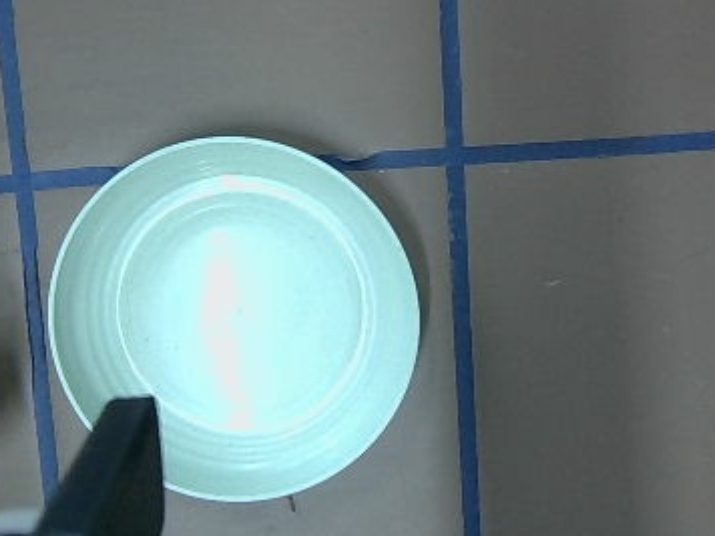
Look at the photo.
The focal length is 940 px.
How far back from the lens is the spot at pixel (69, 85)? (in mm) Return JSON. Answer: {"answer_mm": 508}
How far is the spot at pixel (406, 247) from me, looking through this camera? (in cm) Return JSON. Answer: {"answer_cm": 51.7}
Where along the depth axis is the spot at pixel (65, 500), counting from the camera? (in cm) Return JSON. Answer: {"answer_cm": 11.7}
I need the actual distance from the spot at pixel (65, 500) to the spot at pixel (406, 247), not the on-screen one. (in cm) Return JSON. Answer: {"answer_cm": 40.6}
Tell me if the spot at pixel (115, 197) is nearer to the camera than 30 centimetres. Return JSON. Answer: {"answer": false}
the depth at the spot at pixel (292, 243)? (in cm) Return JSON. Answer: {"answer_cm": 51.4}
